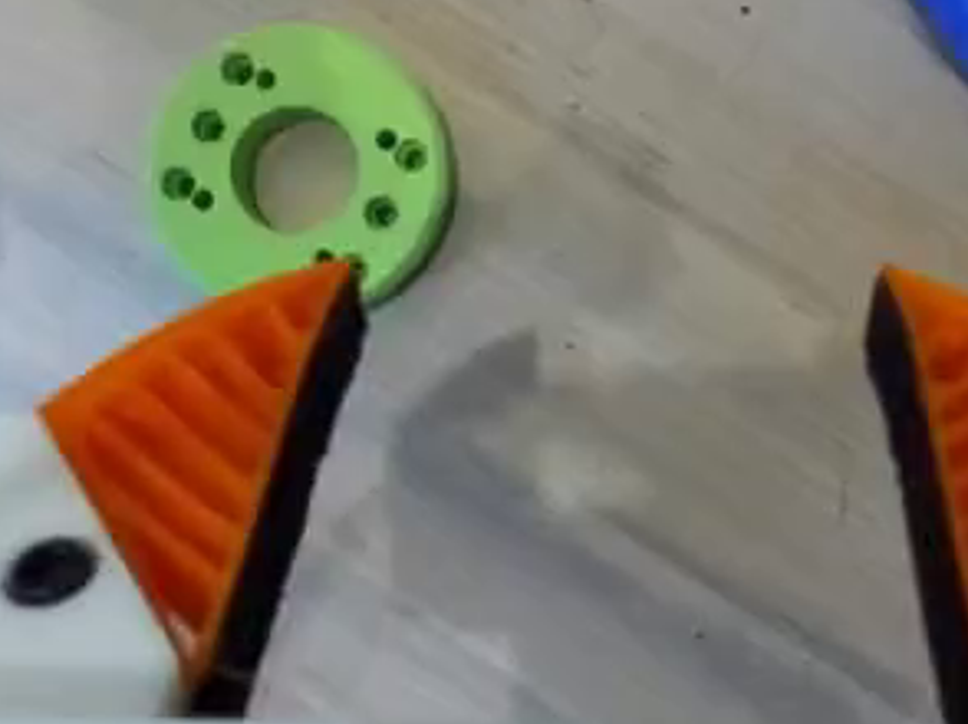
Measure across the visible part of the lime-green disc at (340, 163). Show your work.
True span ≈ 9.0 cm
Opposite edges: (151, 152), (453, 171)
Span in pixels = √((453 − 151)² + (171 − 152)²) = 303 px
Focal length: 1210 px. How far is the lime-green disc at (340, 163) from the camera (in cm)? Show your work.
Depth = focal length × true span ÷ span in pixels = 1210 × 9.0 ÷ 303 = 35.9 cm
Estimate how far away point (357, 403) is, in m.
0.372
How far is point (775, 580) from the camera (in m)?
0.369
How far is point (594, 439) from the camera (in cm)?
37.2
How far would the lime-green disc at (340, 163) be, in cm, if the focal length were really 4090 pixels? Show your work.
Depth = focal length × true span ÷ span in pixels = 4090 × 9.0 ÷ 303 = 121.5 cm
